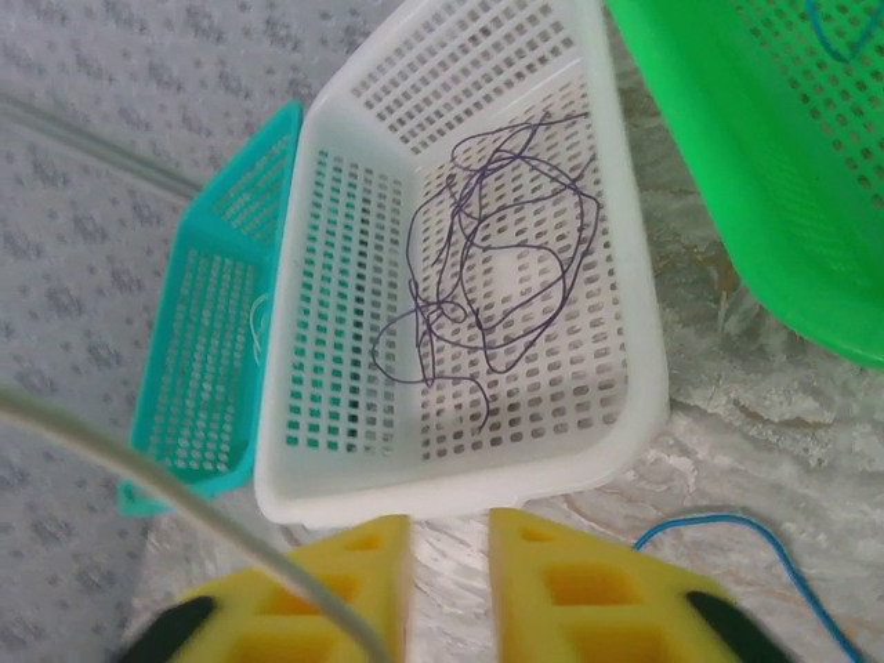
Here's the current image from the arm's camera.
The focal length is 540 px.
How much do the fingers need to go left or right to get in line with the white basket seen at (x=357, y=448) in cm? Round it. Return JSON. Positive means right.
Answer: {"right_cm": -6}
How far should the end effector advance along its axis to be level with the white basket seen at (x=357, y=448) in cm? Round it. Return JSON.
Answer: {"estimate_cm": 23}
my fingertips and the green plastic basket seen at (x=778, y=123), less than 10 cm apart? Return JSON.
Answer: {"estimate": false}
